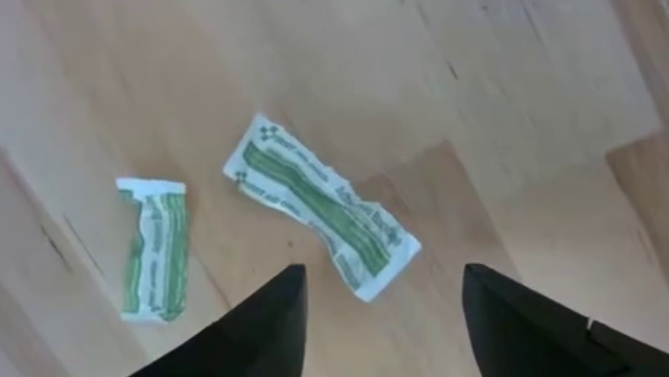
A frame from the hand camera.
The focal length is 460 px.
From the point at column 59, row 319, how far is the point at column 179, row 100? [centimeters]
10.7 cm.
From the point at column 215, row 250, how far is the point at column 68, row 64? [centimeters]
7.1 cm.
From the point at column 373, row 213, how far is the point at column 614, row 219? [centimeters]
6.0 cm.
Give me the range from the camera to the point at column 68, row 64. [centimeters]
14.3 cm.
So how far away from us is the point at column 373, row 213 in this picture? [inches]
5.0 in.
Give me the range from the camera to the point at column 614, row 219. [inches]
4.3 in.
